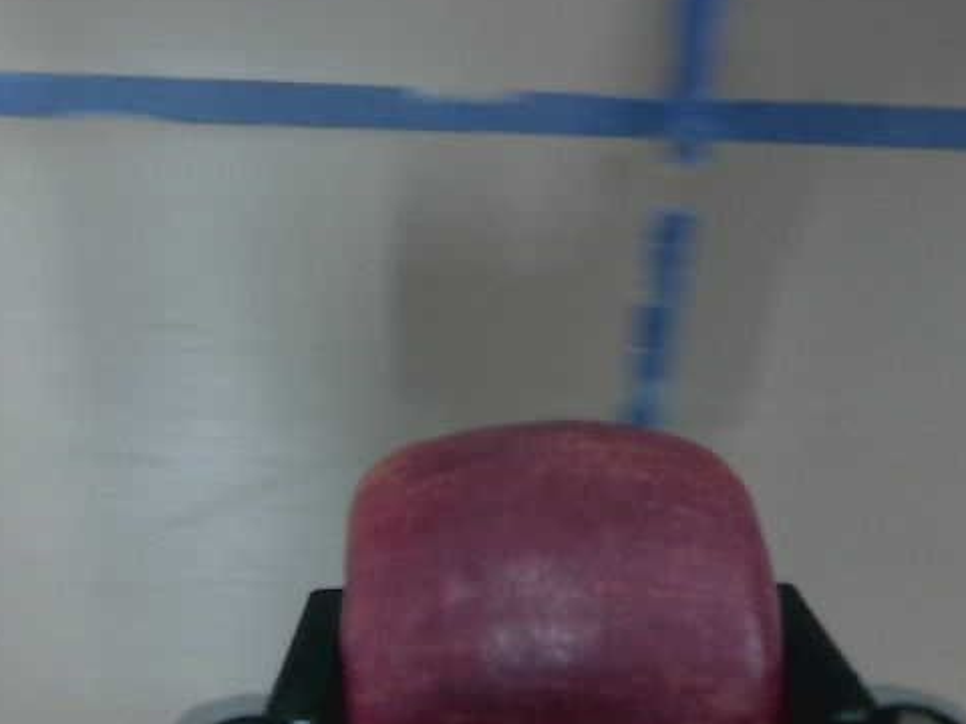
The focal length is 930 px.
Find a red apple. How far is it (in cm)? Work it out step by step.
Pixel: (558, 612)
Edge pixels: (345, 598), (775, 598)
Size in pixels = 775 - 345 = 430 px
True size ≈ 6.5 cm
Distance = focal length × true size / size in pixels = 930 × 6.5 / 430 = 14.1 cm
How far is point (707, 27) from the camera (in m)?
0.229
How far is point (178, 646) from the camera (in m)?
0.268
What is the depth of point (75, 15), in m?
0.220
